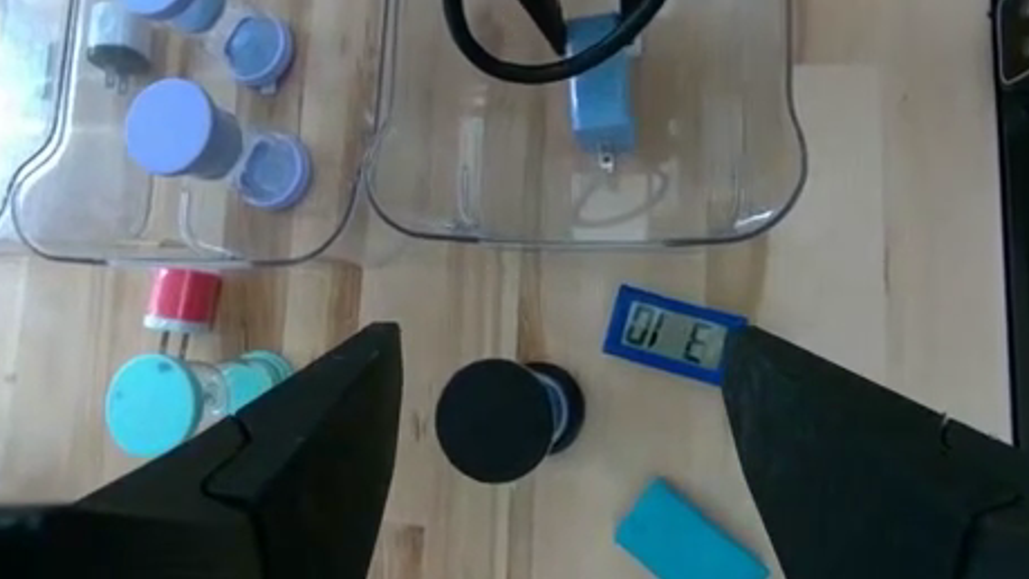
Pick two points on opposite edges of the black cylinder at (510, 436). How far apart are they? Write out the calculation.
Actual size ~ 4.5 cm
Endpoints: (510, 360), (510, 481)
Apparent size = 481 - 360 = 121 px
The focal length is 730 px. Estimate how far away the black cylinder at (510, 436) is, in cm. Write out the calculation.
Distance = focal length * actual size / apparent size = 730 * 4.5 / 121 = 27.1 cm
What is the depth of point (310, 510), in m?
0.070
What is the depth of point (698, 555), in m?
0.332
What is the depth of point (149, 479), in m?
0.062
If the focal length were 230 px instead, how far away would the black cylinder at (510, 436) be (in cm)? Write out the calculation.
Distance = focal length * actual size / apparent size = 230 * 4.5 / 121 = 8.6 cm
